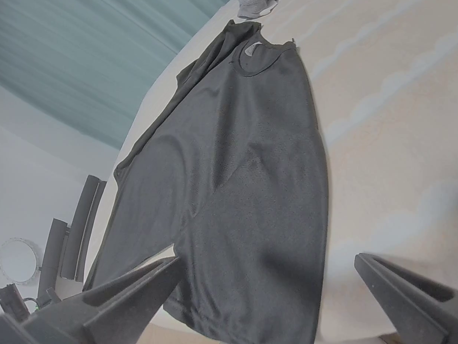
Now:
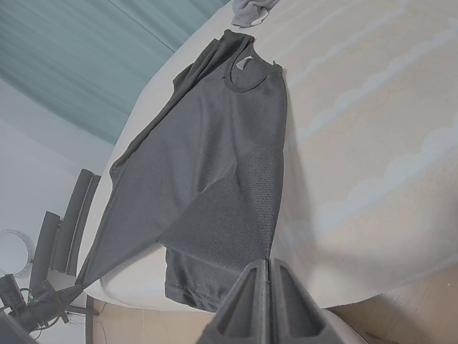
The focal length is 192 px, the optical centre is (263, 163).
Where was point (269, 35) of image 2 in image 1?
[282, 22]
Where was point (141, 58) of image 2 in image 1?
[144, 62]
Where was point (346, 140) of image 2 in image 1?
[404, 130]
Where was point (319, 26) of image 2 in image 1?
[341, 8]
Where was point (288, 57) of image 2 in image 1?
[310, 41]
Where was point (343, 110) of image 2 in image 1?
[392, 95]
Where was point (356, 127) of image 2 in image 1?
[414, 114]
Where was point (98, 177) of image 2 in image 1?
[104, 183]
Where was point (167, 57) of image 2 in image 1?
[170, 59]
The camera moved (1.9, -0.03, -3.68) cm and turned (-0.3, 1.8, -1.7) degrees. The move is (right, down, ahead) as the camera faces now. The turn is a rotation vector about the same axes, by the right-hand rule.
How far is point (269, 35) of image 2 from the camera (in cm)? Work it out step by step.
Match in image 1: (282, 22)
Lens distortion: too large to triangulate
Depth by eye ≈ 30.8 cm
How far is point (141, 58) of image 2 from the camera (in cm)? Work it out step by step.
Match in image 1: (144, 62)
Lens distortion: too large to triangulate
Depth by eye ≈ 146.8 cm
